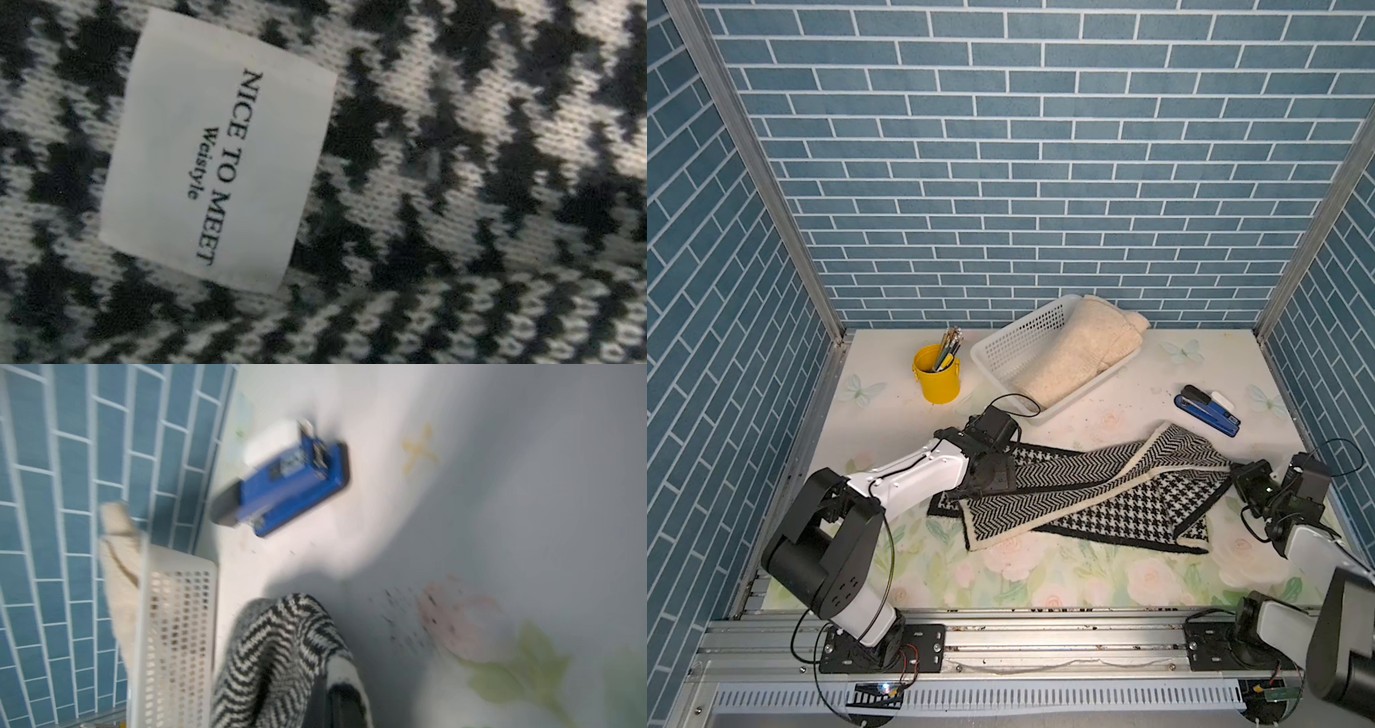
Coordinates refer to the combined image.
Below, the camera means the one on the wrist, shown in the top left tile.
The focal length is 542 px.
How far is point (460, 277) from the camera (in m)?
0.116
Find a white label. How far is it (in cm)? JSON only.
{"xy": [218, 151], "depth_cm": 11.5}
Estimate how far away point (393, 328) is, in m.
0.110
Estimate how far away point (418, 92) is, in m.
0.116
